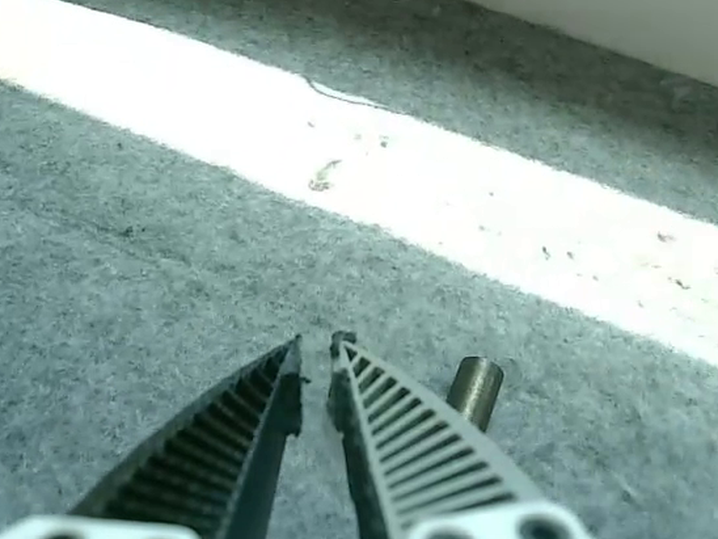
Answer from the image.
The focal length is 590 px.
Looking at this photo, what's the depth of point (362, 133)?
32.3 cm
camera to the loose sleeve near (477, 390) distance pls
22.9 cm
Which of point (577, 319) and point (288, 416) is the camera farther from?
Point (577, 319)
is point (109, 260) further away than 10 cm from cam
Yes
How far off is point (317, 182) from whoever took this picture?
29.5 cm
